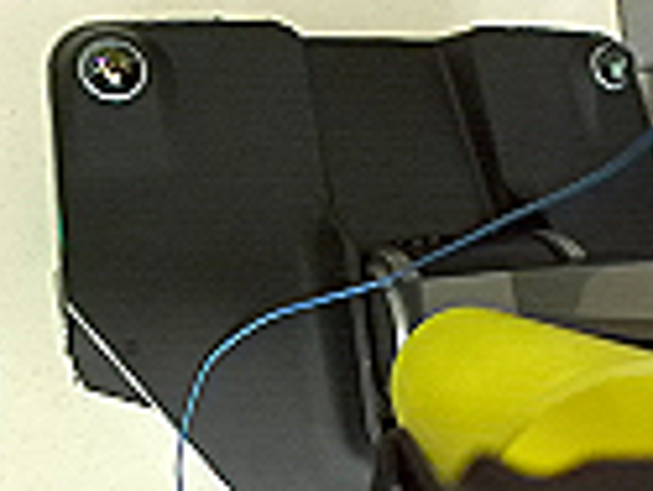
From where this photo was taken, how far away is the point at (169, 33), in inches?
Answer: It's about 16.7 in away.
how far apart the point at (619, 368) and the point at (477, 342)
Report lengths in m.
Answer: I get 0.059 m.
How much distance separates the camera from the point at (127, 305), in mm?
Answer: Depth: 376 mm.
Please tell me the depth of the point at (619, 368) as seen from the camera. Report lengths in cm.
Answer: Around 14.4 cm.
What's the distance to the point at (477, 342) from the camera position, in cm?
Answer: Its depth is about 19.6 cm.
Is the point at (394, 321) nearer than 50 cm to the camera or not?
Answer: Yep
